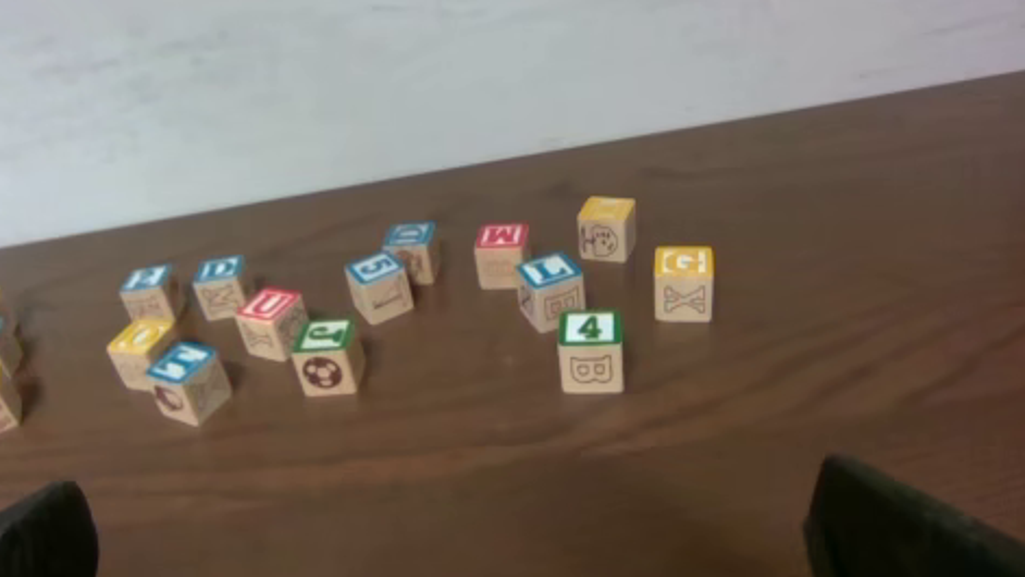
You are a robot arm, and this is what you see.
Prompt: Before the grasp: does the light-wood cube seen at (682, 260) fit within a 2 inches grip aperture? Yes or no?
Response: Yes

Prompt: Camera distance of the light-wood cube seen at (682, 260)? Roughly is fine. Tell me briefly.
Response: Close to 15 inches.

